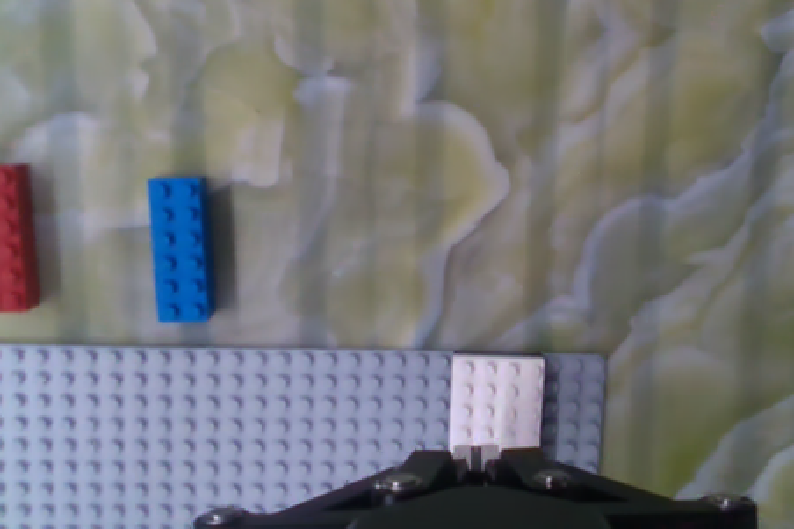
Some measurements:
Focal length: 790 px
**Can you tell whether the blue brick @ 181,248 is broader than 3.2 centimetres? Return JSON.**
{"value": false}

**Please, the length of the blue brick @ 181,248 in cm? Return JSON.**
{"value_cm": 4.7}

**What's the distance from my viewpoint to the white brick @ 498,401 in cm? Return JSON.**
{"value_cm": 27.9}

